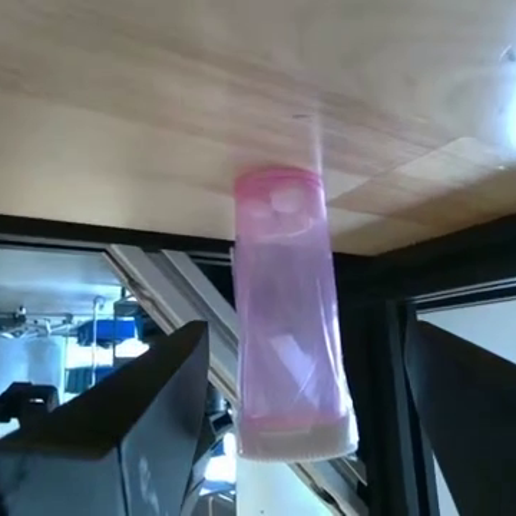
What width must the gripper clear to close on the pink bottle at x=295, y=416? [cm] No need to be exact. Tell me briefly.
About 2 cm across.
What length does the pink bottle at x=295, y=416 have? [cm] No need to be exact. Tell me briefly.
close to 6 cm
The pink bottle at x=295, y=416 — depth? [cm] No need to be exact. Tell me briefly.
It's 9 cm away.
